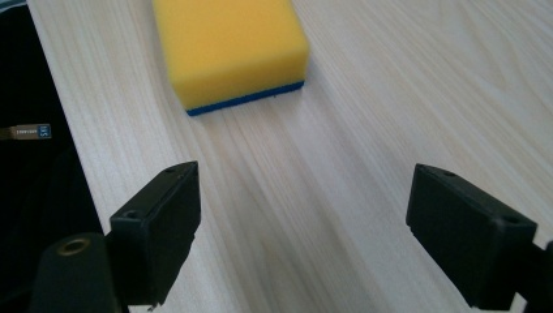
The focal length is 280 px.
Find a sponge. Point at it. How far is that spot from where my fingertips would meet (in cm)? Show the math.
Where the fingertips would meet: pixel (298, 172), depth ≈ 11.2 cm
Sponge: pixel (228, 44), depth ≈ 13.7 cm
Ahead = object depth - fingertip depth = 13.7 - 11.2 = 2.5 cm
Right of the fingertips ≈ -3.2 cm
Down from the fingertips ≈ -6.0 cm
Distance = √(ahead² + right² + down²) = √(2.5² + (-3.2)² + (-6.0)²) = 7.2 cm
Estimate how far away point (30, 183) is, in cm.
23.7
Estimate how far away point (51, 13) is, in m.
0.18
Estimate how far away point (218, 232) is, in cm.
14.2
